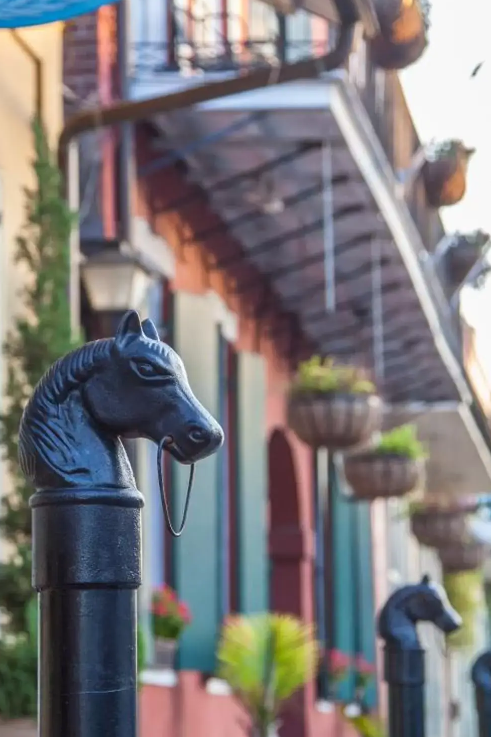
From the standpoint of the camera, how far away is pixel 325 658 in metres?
16.9

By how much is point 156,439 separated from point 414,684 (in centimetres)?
244

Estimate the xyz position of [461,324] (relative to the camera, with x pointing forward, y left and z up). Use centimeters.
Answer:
(1922, -222, 45)

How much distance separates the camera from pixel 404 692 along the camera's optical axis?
500 cm

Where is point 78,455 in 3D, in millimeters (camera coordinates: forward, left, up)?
(2660, 240, -126)

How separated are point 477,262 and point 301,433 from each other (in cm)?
428

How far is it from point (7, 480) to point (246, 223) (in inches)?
214

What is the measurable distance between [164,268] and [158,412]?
9.17m

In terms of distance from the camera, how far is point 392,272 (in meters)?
15.3

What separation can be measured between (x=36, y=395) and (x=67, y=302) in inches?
206

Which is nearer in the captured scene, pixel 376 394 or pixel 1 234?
pixel 1 234

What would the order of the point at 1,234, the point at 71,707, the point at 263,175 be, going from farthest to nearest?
the point at 263,175
the point at 1,234
the point at 71,707

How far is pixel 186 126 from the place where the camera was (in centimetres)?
1149

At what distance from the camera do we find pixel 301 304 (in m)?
15.8

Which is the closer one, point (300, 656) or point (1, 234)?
point (1, 234)

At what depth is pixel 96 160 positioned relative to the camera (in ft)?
34.8

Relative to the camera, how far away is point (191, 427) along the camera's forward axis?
2.76 m

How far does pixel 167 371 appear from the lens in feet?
9.05

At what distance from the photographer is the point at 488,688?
25.3 ft

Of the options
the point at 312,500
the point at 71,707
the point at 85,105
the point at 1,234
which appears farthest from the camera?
the point at 312,500

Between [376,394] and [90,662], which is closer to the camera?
[90,662]

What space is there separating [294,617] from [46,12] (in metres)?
11.8

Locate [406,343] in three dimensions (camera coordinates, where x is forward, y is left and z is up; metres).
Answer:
(17.50, -1.51, 0.23)
